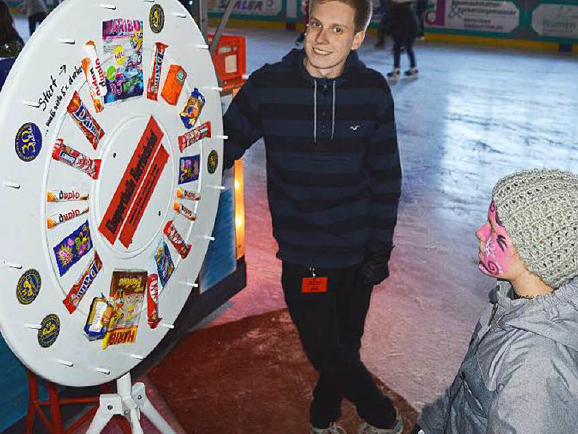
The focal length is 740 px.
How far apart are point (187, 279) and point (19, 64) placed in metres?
0.95

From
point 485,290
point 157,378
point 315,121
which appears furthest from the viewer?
point 485,290

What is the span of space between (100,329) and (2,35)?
15.8ft

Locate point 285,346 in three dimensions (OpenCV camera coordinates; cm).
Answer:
(-2, 69, 393)

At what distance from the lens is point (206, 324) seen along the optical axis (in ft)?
13.6

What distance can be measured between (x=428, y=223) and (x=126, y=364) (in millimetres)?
4086

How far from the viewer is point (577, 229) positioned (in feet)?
5.25

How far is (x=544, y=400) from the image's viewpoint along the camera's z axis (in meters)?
1.54

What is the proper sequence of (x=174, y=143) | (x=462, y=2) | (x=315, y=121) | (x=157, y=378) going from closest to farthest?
(x=174, y=143) < (x=315, y=121) < (x=157, y=378) < (x=462, y=2)

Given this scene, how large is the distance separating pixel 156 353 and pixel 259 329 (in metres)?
0.61

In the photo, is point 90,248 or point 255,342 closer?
point 90,248

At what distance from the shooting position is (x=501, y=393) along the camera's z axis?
1.59m

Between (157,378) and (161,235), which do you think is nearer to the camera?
(161,235)

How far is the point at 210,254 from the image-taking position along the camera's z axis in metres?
4.10

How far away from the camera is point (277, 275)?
4748mm

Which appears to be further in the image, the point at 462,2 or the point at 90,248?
the point at 462,2

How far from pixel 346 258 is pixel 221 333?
5.30 ft

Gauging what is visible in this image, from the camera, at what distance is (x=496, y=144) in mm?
8022

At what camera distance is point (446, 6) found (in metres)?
16.6

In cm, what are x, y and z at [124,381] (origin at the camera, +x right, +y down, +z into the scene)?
(-48, 48, 216)

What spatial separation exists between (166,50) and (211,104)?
311mm

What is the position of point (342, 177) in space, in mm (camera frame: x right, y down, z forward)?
(185, -136, 2536)

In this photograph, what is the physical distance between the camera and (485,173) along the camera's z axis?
6.98 meters
